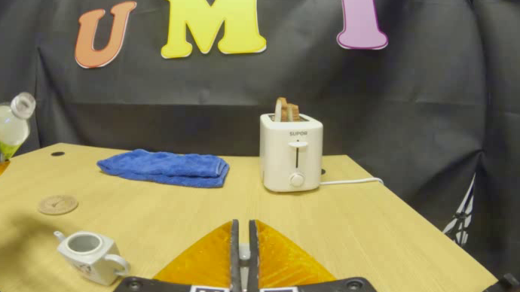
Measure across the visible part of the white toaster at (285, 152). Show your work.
Actual size ≈ 13.2 cm
Endpoints: (259, 152), (321, 152)
Size in the image = 321 - 259 = 62 px
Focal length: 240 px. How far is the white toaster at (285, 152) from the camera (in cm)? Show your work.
Distance = focal length × actual size / size in the image = 240 × 13.2 / 62 = 51.1 cm
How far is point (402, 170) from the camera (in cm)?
64.8
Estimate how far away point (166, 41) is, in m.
0.765
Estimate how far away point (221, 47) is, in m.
0.732
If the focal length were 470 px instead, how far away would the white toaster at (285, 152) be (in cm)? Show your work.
Distance = focal length × actual size / size in the image = 470 × 13.2 / 62 = 100.1 cm
